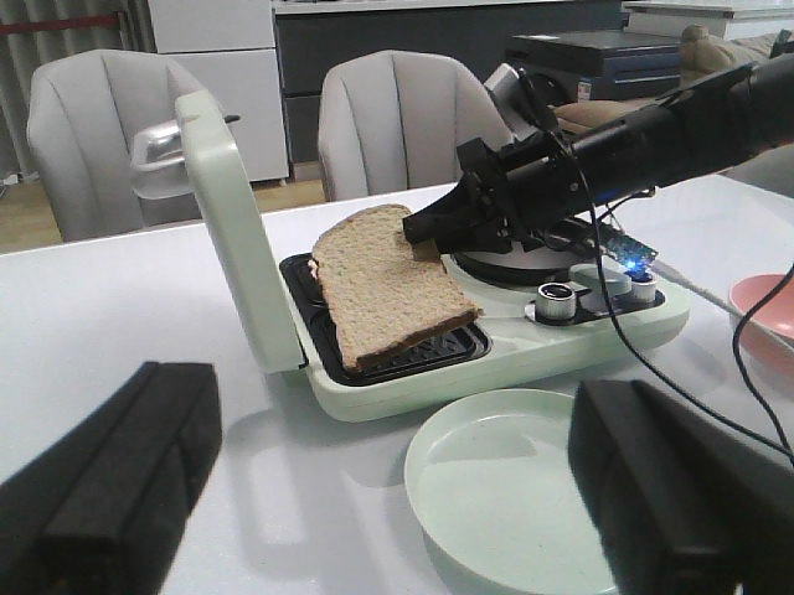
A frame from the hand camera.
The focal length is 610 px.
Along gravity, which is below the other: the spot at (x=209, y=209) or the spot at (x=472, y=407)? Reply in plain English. The spot at (x=472, y=407) is lower.
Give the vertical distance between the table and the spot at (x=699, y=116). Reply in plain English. Its height is 23.9 centimetres.
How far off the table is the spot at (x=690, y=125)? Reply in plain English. It's 23.3 centimetres up.
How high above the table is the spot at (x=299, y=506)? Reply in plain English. It's 0.0 centimetres up.
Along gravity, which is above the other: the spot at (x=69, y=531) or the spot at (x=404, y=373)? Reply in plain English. The spot at (x=69, y=531) is higher.
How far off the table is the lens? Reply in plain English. It's 33.0 centimetres up.
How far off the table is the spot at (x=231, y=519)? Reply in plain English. Its height is 0.0 centimetres.
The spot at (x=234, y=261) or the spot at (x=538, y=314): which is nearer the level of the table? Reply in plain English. The spot at (x=538, y=314) is lower.
